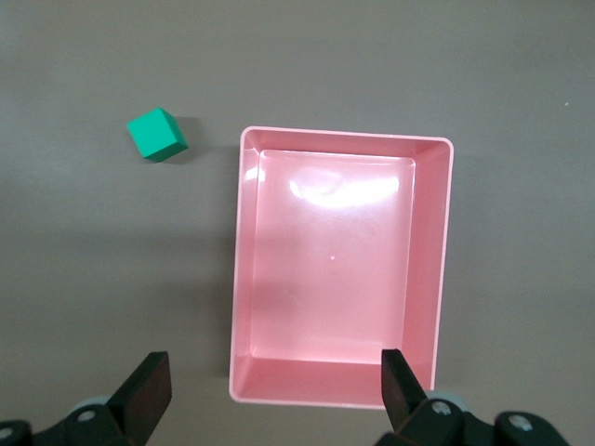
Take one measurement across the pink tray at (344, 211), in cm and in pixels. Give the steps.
Real size ≈ 32.5 cm
Edge pixels: (330, 405), (347, 133)
Apparent size = √((347 − 330)² + (405 − 133)²) = 273 px
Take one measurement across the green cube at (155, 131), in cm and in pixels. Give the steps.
Real size ≈ 6.1 cm
Edge pixels: (146, 113), (168, 157)
Apparent size = √((168 − 146)² + (157 − 113)²) = 49 px
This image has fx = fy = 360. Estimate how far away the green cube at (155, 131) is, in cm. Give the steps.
Depth = focal length × real size / apparent size = 360 × 6.1 / 49 = 44.8 cm
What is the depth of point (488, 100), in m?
0.497
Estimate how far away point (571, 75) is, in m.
0.495
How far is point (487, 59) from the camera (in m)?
0.494
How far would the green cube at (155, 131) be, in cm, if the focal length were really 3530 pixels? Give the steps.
Depth = focal length × real size / apparent size = 3530 × 6.1 / 49 = 439.4 cm
